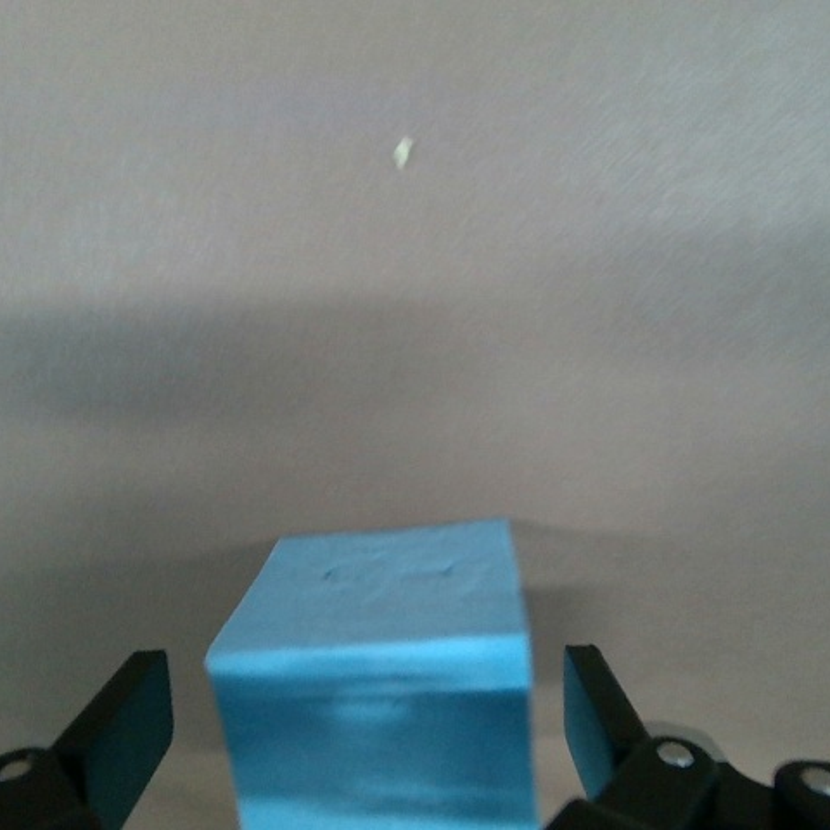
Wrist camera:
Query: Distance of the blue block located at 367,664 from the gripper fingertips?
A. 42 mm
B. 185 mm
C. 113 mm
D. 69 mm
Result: A
